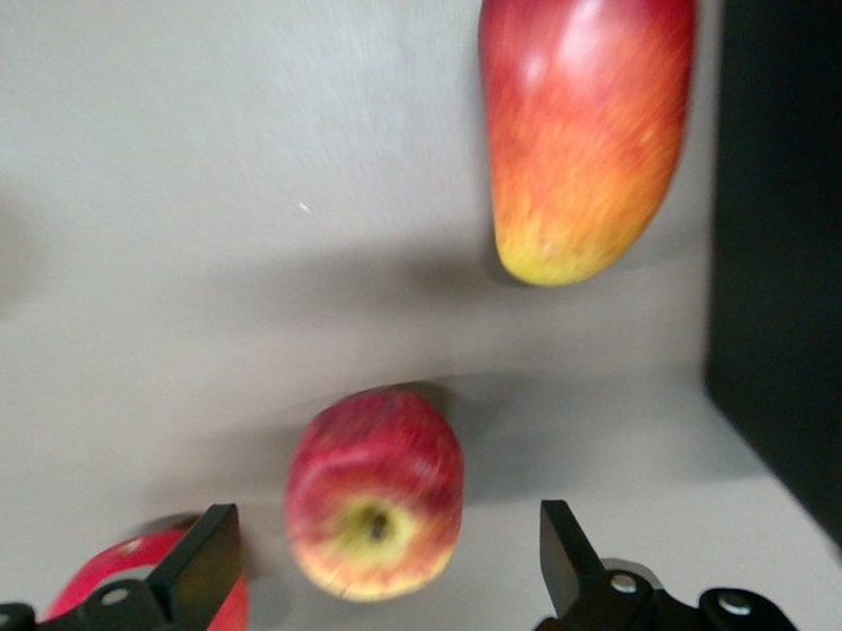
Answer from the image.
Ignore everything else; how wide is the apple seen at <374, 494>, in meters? Somewhere near 0.063 meters.
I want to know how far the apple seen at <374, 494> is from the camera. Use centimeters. Around 17.1 centimeters.
